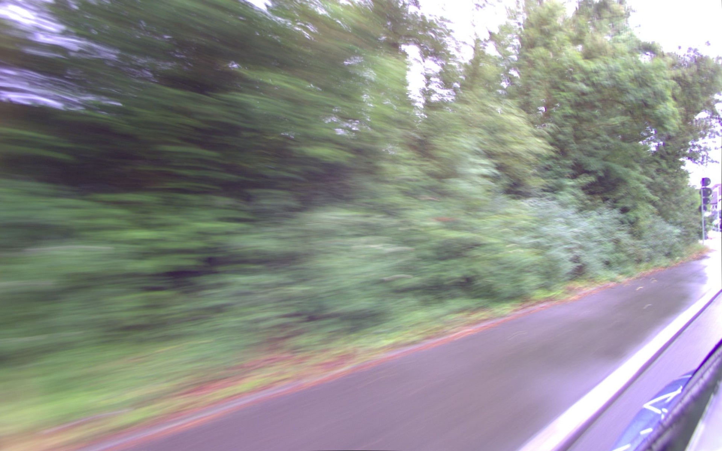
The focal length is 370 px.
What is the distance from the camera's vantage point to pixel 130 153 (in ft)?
13.6

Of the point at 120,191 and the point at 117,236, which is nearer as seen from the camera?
the point at 117,236

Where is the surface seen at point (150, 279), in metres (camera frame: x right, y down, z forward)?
(-2.13, 0.58, 3.87)

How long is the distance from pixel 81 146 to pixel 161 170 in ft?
2.70

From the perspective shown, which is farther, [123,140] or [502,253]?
[502,253]

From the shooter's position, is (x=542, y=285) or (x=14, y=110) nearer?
(x=14, y=110)

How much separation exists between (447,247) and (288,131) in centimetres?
380

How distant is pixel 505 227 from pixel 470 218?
91 centimetres

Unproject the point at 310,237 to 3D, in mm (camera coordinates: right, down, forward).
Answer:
(-551, 186, 4474)

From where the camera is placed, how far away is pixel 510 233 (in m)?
6.40

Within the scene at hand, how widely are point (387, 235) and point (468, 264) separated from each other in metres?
1.53

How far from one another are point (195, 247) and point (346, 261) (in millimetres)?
1704

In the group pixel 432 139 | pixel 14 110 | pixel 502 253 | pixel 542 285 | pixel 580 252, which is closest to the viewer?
pixel 14 110

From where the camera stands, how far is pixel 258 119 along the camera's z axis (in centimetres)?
374

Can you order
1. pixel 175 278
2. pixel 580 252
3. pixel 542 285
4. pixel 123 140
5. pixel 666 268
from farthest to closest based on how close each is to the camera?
pixel 666 268 → pixel 580 252 → pixel 542 285 → pixel 175 278 → pixel 123 140

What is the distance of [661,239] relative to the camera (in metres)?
13.2

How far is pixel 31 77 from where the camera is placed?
9.99 feet

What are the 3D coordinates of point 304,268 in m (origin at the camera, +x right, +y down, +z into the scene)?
(-0.67, 0.59, 4.77)

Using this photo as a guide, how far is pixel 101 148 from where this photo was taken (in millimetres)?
3581

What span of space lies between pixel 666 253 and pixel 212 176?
1762 centimetres

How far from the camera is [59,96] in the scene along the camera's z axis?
2912 millimetres

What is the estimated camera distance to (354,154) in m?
6.66

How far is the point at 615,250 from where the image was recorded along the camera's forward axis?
10.3 meters
